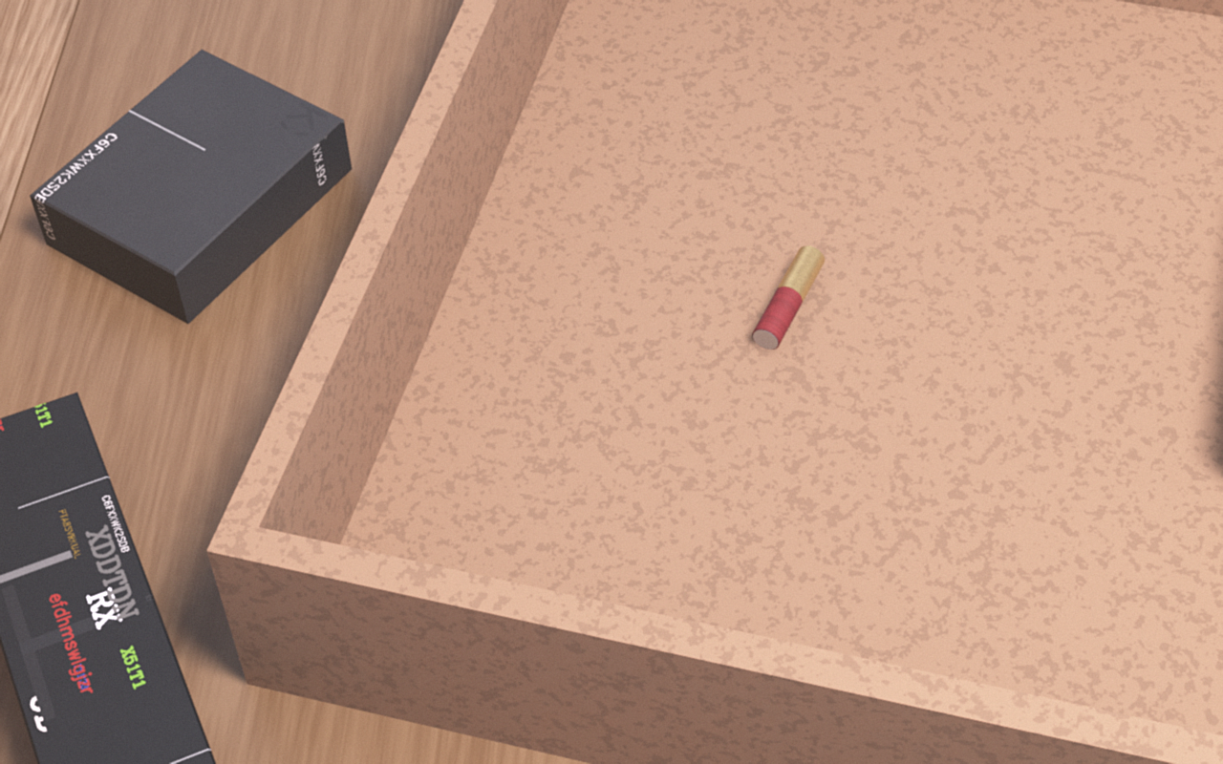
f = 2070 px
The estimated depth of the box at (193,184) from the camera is 755 millimetres.
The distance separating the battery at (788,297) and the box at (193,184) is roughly 220 millimetres.
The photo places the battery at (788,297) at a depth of 735 millimetres.
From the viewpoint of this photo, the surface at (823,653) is 571 millimetres away.
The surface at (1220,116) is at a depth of 803 millimetres.
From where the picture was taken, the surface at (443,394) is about 723 millimetres away.
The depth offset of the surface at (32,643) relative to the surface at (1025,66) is -202 millimetres.
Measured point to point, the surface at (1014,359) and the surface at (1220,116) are 153 millimetres apart.
